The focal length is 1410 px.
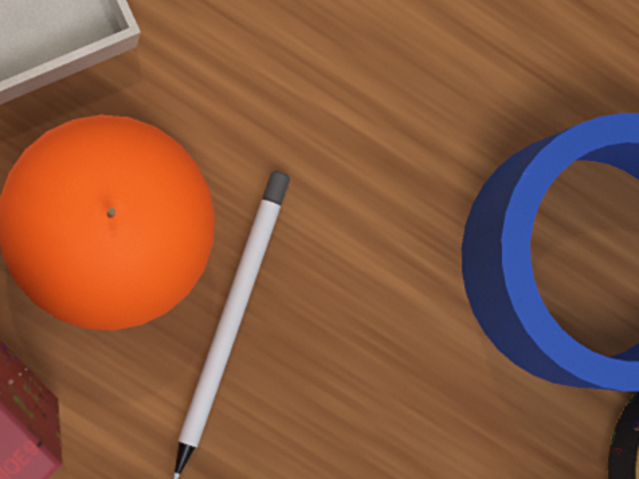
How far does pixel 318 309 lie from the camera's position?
51.5 cm

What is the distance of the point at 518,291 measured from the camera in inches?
18.86

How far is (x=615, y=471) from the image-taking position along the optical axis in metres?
0.518

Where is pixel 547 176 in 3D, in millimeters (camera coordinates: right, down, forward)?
(78, -22, 484)

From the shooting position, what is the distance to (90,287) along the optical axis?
1.447ft

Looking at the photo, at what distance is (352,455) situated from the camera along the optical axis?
20.20 inches

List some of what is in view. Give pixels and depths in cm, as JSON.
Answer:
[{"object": "pen", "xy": [231, 318], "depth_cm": 50.1}]

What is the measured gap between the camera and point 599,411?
1.745 feet

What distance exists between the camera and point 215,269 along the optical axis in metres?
0.509

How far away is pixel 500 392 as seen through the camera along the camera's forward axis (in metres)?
0.525

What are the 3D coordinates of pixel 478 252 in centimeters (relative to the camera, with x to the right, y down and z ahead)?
(5.7, 0.5, 50.5)
